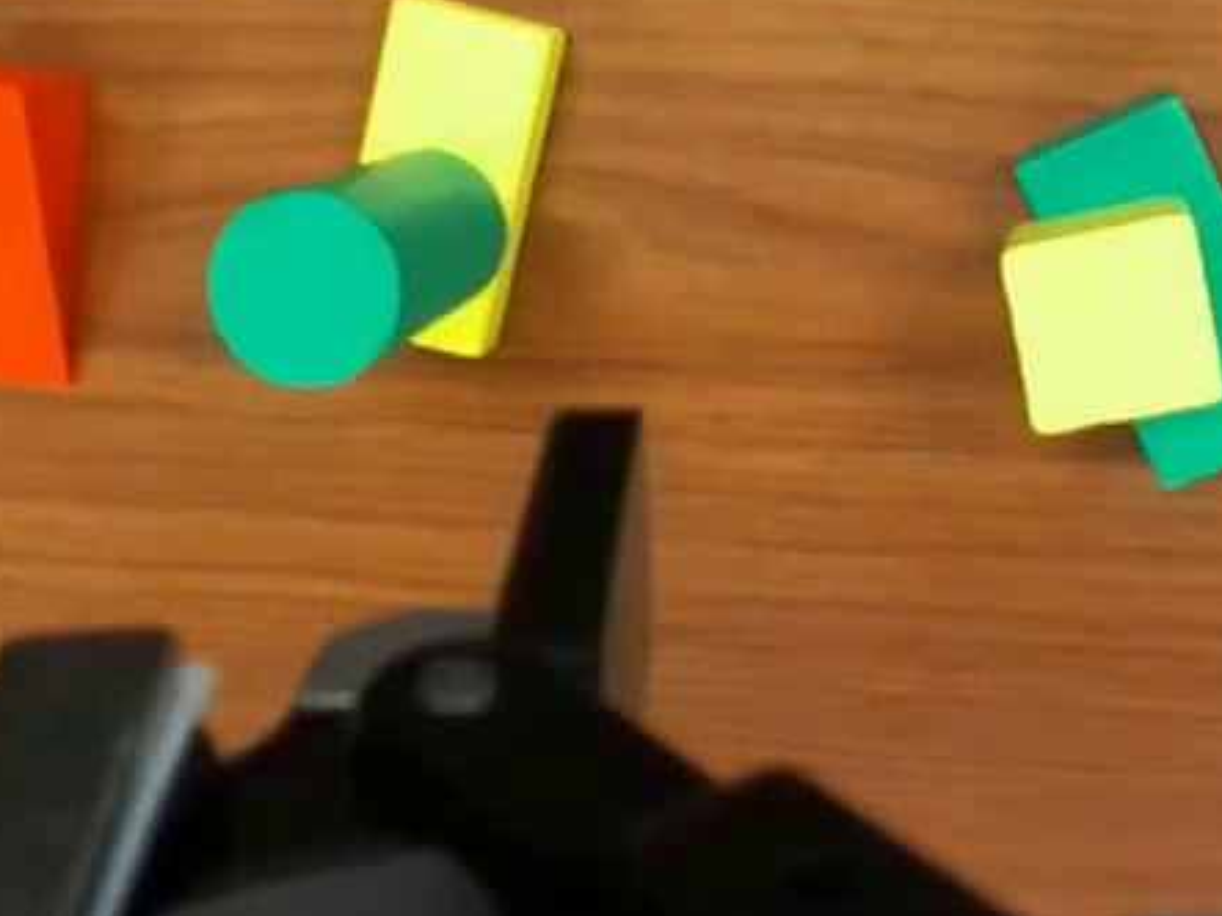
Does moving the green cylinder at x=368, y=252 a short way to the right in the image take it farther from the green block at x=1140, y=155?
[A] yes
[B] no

B

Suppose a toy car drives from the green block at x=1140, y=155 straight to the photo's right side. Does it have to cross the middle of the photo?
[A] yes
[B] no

B

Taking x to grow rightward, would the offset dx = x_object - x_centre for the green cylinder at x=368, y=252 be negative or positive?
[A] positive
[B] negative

B

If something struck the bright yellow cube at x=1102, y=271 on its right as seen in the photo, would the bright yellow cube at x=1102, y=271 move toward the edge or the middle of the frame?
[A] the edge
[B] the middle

B

